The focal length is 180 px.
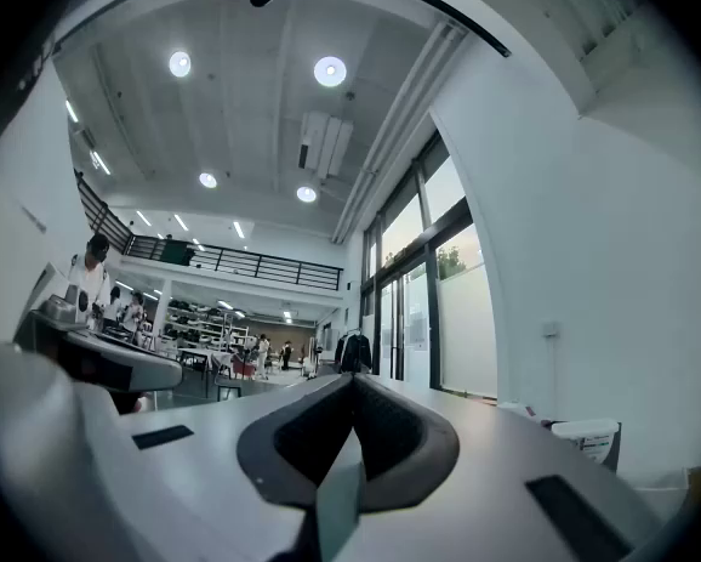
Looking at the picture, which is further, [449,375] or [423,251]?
[423,251]

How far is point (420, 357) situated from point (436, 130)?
3.723 m

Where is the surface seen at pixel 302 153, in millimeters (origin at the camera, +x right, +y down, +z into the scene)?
(-994, -2640, 3326)

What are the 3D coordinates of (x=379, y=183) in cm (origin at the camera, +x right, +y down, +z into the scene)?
(65.1, -224.9, 394.8)

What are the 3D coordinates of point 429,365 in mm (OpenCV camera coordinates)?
(940, 1004, 1947)

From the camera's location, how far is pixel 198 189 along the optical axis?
5101 mm

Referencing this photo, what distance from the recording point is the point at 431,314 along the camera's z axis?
212.3 centimetres

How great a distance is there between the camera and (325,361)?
3.825 m

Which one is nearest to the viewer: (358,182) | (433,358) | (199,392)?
(433,358)

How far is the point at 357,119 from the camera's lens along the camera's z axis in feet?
10.975

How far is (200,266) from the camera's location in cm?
506.7

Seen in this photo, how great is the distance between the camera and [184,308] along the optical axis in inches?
166.08

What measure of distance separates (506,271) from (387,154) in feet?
11.600

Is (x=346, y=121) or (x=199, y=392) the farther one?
(x=346, y=121)

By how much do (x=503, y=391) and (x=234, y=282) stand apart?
19.333 ft

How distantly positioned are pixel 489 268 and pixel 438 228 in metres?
1.158

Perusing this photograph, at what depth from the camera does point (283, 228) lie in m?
6.177

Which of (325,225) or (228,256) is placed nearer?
(228,256)

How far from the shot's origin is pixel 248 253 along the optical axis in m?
5.375

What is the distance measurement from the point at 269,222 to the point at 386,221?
12.946 ft

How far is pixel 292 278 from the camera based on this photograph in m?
5.554

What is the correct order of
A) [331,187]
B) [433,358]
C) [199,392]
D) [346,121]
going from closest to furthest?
[433,358] < [199,392] < [346,121] < [331,187]

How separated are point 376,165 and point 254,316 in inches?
239.20
